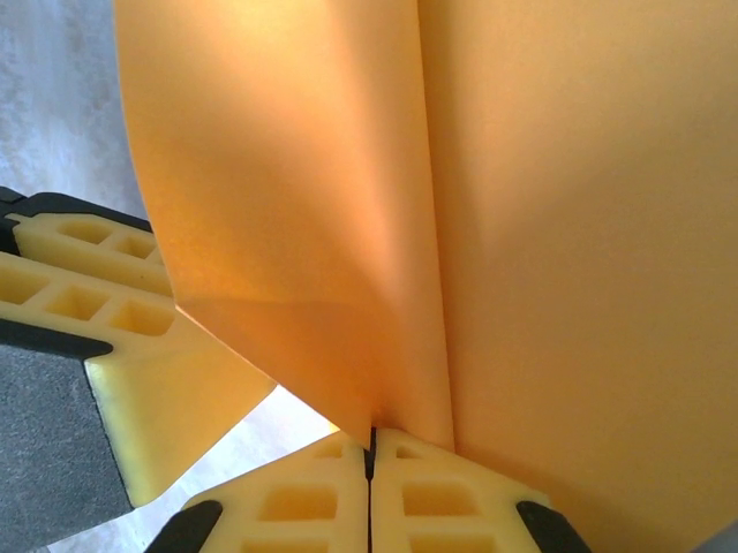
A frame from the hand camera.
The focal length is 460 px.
Looking at point (12, 410) and point (685, 107), the one further back is point (12, 410).
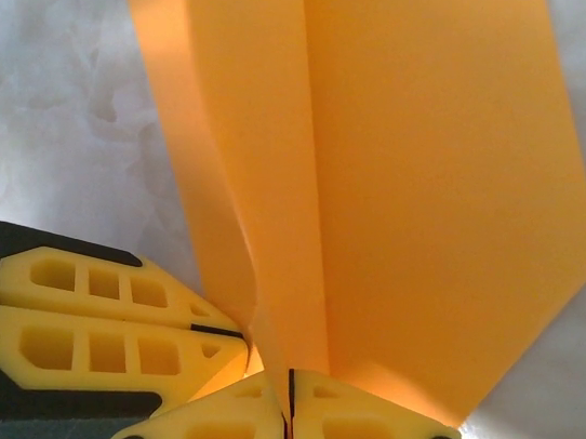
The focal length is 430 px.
Looking at point (145, 260) and point (460, 292), the one further back is point (145, 260).
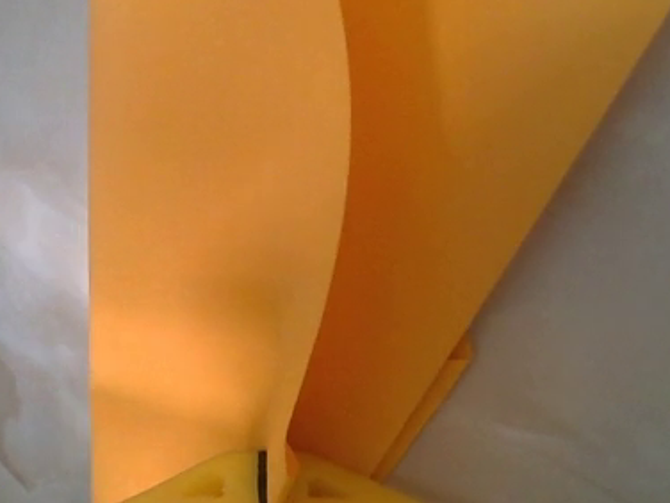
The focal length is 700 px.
Looking at point (147, 132) and point (36, 368), the one further back is point (36, 368).
